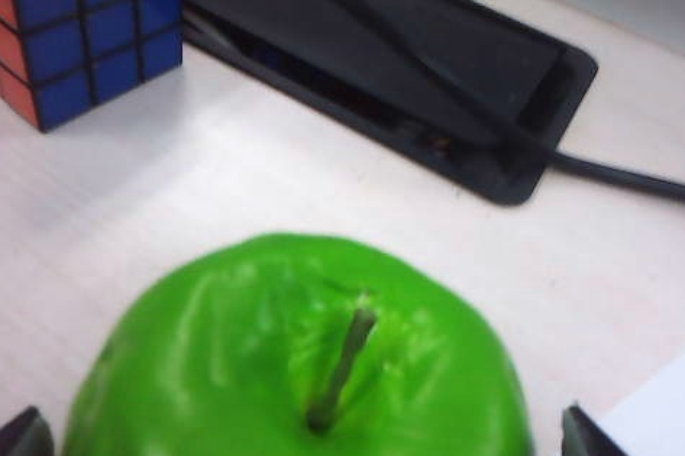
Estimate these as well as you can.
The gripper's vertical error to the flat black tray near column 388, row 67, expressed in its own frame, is 2.1 cm down.
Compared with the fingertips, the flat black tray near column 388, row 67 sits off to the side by 1.4 cm to the right.
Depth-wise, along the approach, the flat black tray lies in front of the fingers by 17.2 cm.
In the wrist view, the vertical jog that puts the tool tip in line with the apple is 0.3 cm up.
